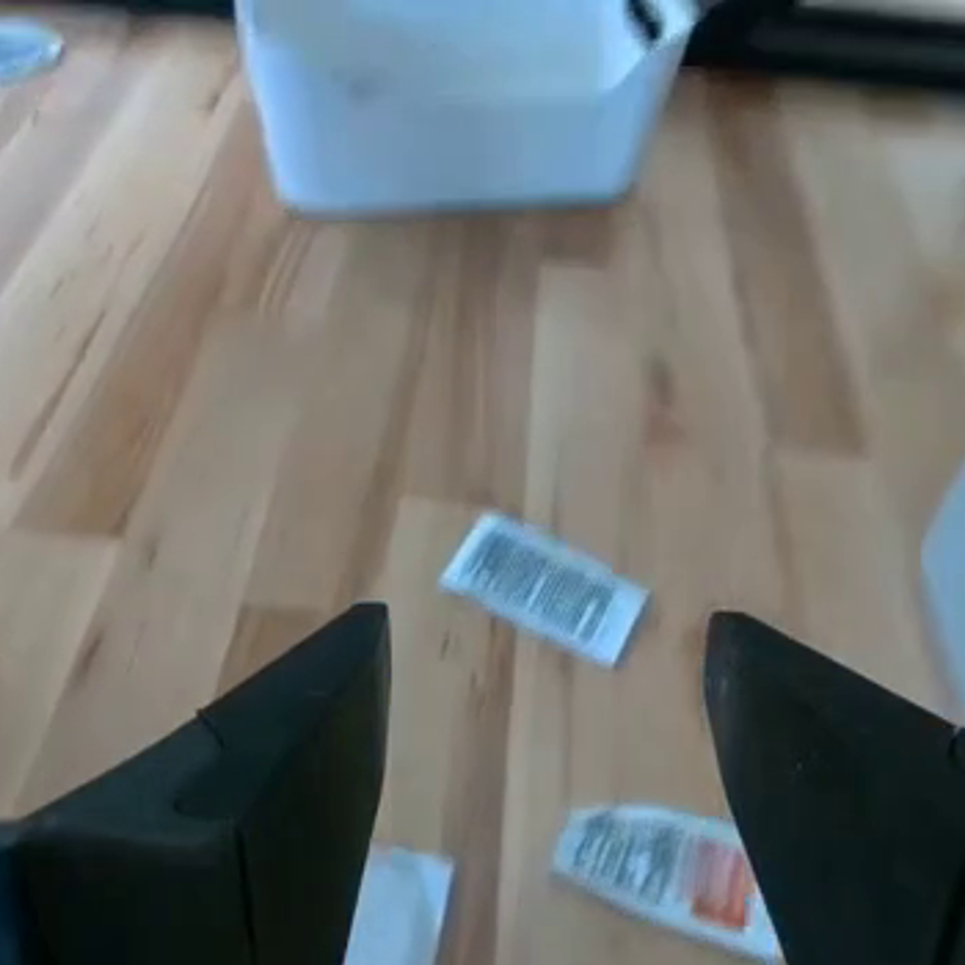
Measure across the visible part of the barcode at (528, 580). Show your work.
True size ≈ 4.8 cm
Endpoints: (472, 554), (604, 617)
Size in pixels = sqrt((604 - 472)^2 + (617 - 554)^2) = 146 px
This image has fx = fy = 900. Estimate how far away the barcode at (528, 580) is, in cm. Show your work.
Distance = focal length * true size / size in pixels = 900 * 4.8 / 146 = 29.6 cm
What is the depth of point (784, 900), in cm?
8.7
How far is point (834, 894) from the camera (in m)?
0.08
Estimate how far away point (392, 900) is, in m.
0.23
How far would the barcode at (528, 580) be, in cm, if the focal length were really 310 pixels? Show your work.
Distance = focal length * true size / size in pixels = 310 * 4.8 / 146 = 10.2 cm
